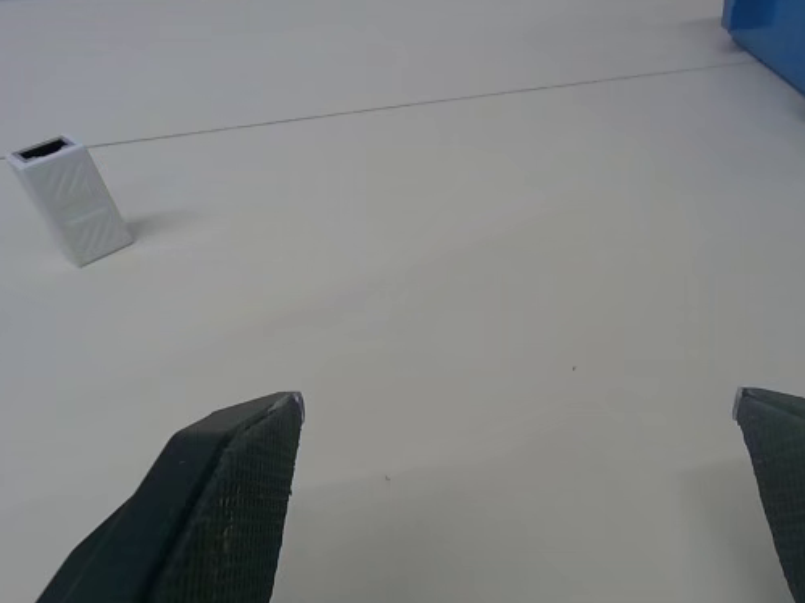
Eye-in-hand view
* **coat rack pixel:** no coat rack in this image
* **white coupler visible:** yes
